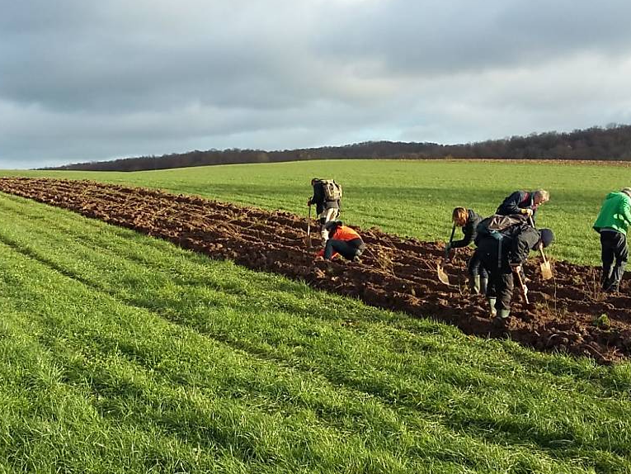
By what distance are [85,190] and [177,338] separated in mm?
20464

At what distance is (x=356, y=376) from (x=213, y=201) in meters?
15.5

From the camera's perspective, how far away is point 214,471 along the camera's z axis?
3.93 m

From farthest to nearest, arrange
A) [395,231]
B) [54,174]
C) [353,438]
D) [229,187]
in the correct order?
1. [54,174]
2. [229,187]
3. [395,231]
4. [353,438]

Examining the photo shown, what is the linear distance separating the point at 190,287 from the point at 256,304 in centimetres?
139

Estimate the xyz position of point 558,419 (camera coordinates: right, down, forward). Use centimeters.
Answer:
(200, 152, 497)

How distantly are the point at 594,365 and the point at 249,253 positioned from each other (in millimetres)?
6856

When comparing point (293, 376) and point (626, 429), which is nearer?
point (626, 429)

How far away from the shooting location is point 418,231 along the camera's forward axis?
56.7 ft

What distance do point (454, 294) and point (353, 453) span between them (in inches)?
195

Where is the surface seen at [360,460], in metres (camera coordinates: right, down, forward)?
(0.31, 1.57, 4.12)

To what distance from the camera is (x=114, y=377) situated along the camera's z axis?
537 centimetres

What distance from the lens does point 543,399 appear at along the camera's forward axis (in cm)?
539

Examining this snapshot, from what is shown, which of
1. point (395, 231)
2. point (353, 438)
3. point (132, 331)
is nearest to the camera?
point (353, 438)

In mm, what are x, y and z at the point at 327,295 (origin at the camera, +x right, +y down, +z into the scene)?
(166, 888, 8891)

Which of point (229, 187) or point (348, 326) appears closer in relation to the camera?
point (348, 326)

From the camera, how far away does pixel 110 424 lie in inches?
177

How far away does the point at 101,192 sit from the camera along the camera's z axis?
2388 centimetres

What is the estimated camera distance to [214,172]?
5123 cm

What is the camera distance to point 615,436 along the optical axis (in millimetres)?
4747

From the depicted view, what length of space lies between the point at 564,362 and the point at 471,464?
258 cm

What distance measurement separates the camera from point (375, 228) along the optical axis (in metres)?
16.6

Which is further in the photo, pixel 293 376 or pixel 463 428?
pixel 293 376
